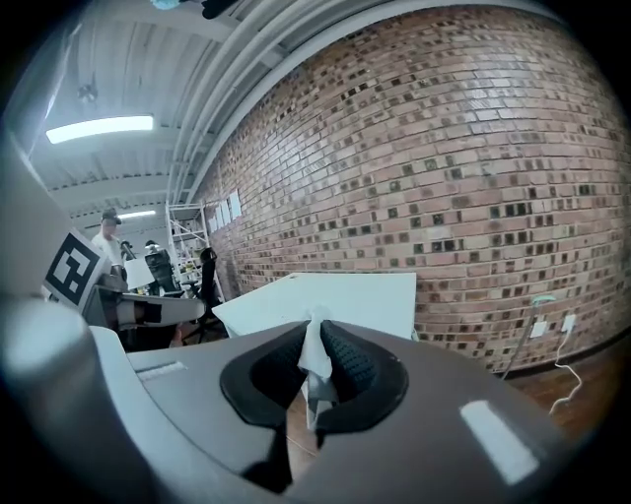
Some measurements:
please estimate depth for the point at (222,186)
About 161.6 cm

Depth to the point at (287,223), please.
About 104.0 cm

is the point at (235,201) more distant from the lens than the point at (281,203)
Yep

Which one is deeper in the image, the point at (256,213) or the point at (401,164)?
The point at (256,213)

